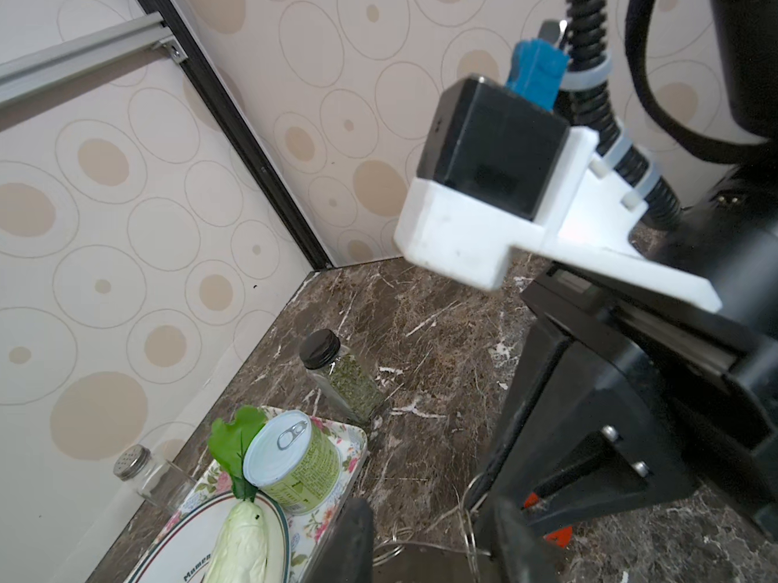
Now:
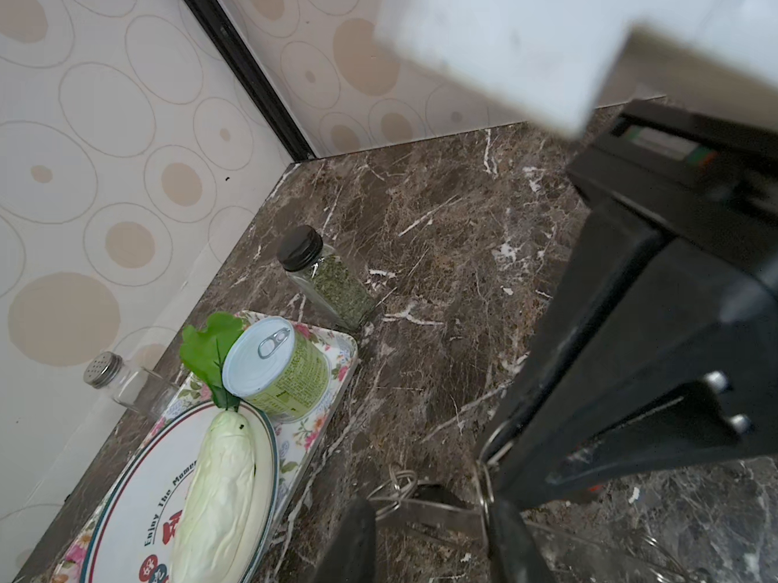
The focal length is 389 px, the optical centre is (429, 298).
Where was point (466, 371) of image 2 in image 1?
[467, 461]
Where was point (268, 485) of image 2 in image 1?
[279, 579]
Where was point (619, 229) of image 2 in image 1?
[547, 335]
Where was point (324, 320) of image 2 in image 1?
[336, 414]
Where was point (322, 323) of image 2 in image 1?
[334, 417]
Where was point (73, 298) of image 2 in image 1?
[110, 395]
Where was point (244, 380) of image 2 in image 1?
[263, 470]
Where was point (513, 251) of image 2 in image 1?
[507, 350]
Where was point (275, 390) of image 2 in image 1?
[291, 480]
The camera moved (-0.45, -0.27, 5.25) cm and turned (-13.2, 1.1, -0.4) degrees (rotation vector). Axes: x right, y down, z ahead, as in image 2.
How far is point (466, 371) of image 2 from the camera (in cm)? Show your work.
Same point in image 1: (467, 461)
Lens distortion: small, but non-square pixels can throw off triangulation
Depth by eye ~ 33.4 cm
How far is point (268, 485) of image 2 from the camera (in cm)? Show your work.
Same point in image 1: (279, 579)
Lens distortion: small, but non-square pixels can throw off triangulation
Depth by eye ~ 31.2 cm
